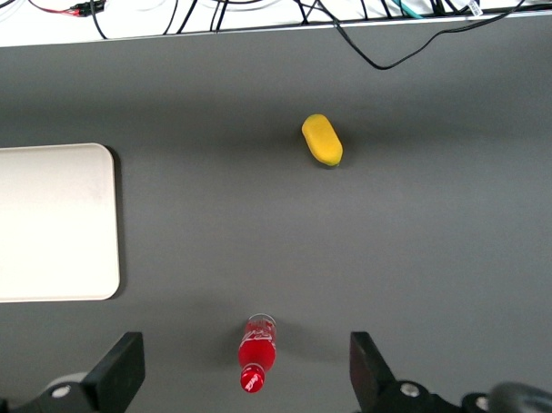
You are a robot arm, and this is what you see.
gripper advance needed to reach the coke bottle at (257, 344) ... 30.4 cm
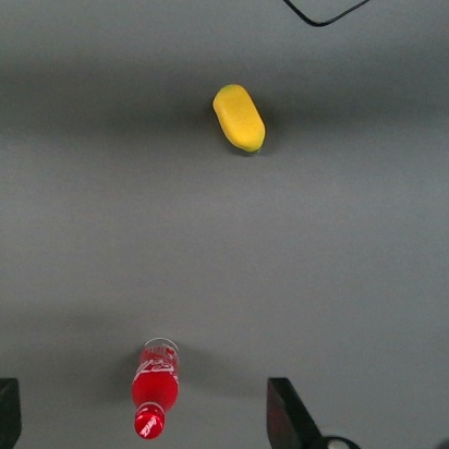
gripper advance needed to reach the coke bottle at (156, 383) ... 28.0 cm
